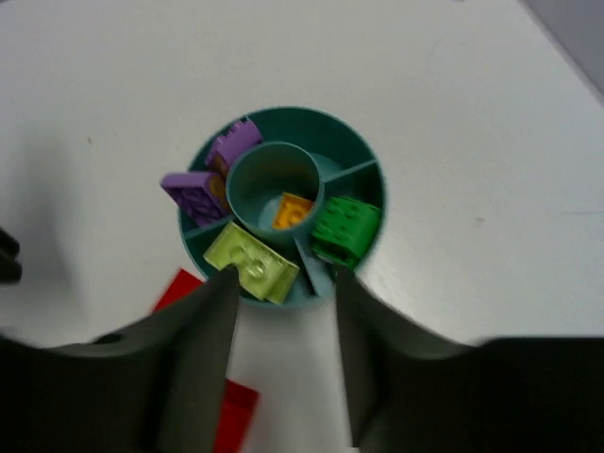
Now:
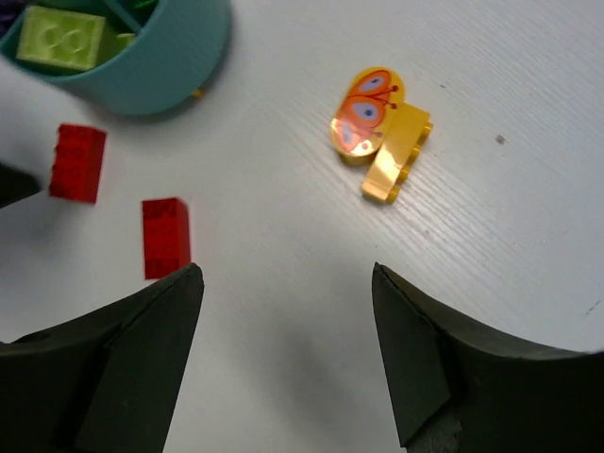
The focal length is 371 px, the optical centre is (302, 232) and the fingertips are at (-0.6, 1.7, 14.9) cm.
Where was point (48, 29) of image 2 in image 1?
[238, 245]
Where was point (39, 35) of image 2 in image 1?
[228, 247]
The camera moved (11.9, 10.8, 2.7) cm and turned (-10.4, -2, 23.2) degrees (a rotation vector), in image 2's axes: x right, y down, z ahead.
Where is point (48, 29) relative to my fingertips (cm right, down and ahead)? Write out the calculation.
Match in image 1: (238, 245)
Lens distortion: small
Corrected for the turn = (238, 245) rotated by (10.4, 2, -23.2) degrees = (248, 201)
Shift in x = 248 − 48 = 200 px
Pixels from centre = 248 − 302 = -54 px
Depth = (focal length × move right − pixels from centre × move ahead) / shift = (371 × 11.9 − (-54) × 2.7) / 200 = (4414.9 − (-145.8)) / 200 = 4560.7 / 200 = 22.8 cm
Right of the camera ≈ -15.8 cm
Down from the camera ≈ -12.6 cm
Offset = (right, down, depth) − fingertips = (-15.8, -12.6, 22.8) − (-0.6, 1.7, 14.9) = (-15.2, -14.3, 7.9) cm
Would the fingertips close on that exact spot? no
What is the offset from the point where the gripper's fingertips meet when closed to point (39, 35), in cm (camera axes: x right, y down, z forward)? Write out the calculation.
Match in image 1: (228, 247)
Lens distortion: small
Corrected for the turn = (228, 247) rotated by (10.4, 2, -23.2) degrees = (239, 207)
Shift in x = 239 − 39 = 200 px
Pixels from centre = 239 − 302 = -63 px
Depth = (focal length × move right − pixels from centre × move ahead) / shift = (371 × 11.9 − (-63) × 2.7) / 200 = (4414.9 − (-170.1)) / 200 = 4585 / 200 = 22.9 cm
Right of the camera ≈ -16.5 cm
Down from the camera ≈ -12.3 cm
Offset = (right, down, depth) − fingertips = (-16.5, -12.3, 22.9) − (-0.6, 1.7, 14.9) = (-15.9, -14.0, 8.0) cm
Would the fingertips close on that exact spot? no
